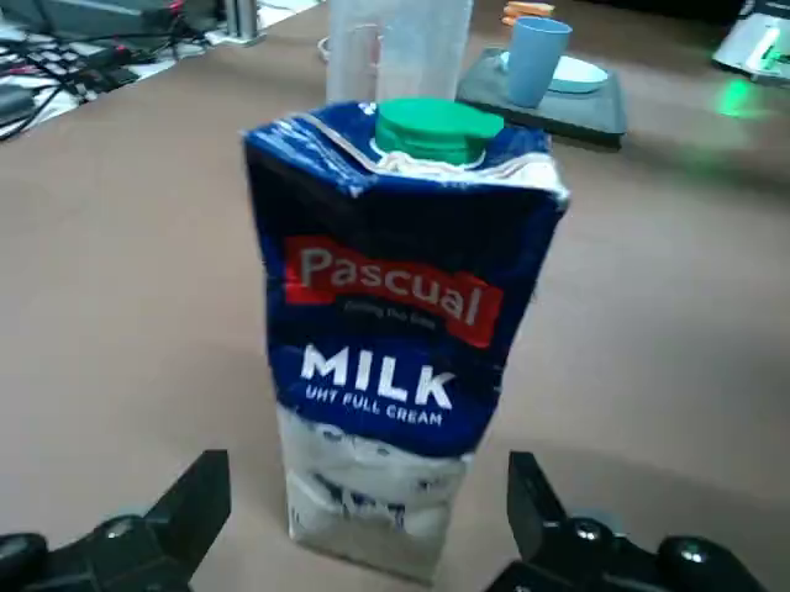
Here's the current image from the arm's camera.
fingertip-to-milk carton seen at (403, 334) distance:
4.9 centimetres
